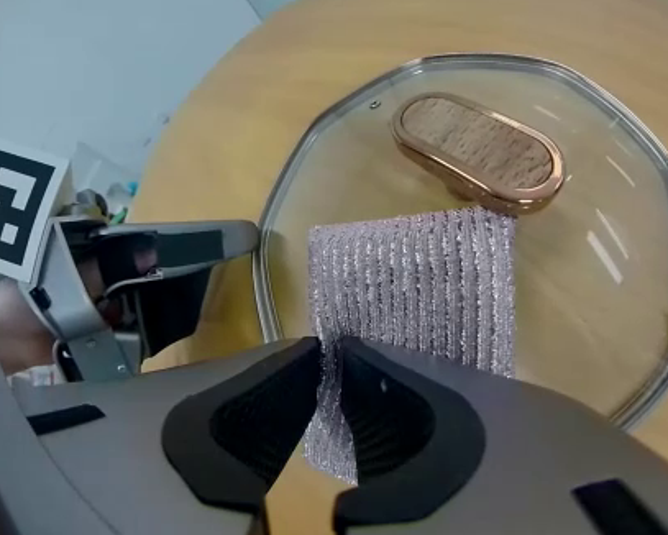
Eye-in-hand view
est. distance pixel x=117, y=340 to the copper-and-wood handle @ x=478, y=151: 19.9 centimetres
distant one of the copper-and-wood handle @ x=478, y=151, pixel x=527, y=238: pixel x=527, y=238
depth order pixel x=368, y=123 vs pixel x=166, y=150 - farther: pixel x=166, y=150
